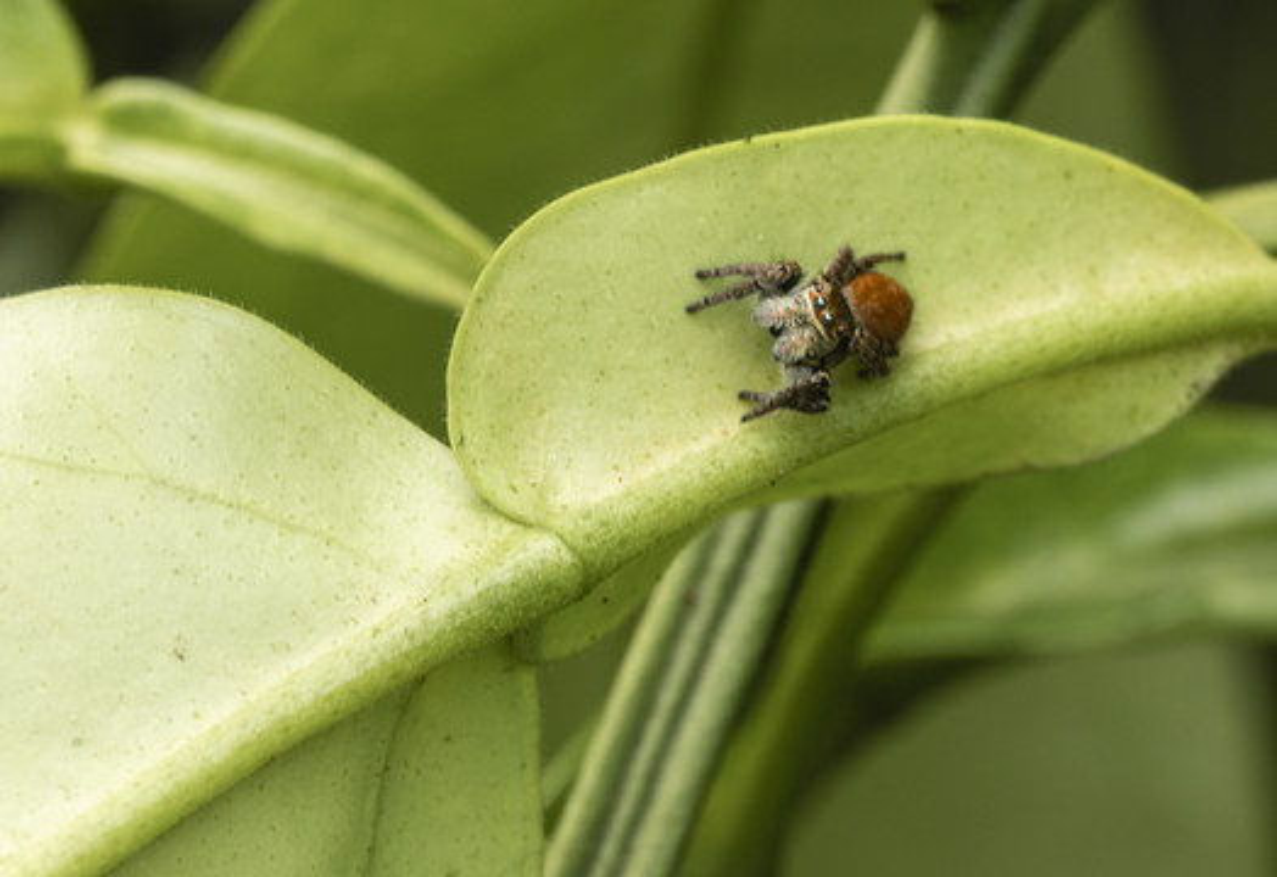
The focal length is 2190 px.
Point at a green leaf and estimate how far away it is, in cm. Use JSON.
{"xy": [279, 188], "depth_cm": 10.2}
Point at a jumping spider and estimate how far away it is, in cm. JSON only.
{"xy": [817, 322], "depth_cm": 8.2}
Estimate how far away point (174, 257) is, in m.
0.12
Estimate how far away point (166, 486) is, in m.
0.07
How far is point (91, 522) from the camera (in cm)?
7.4
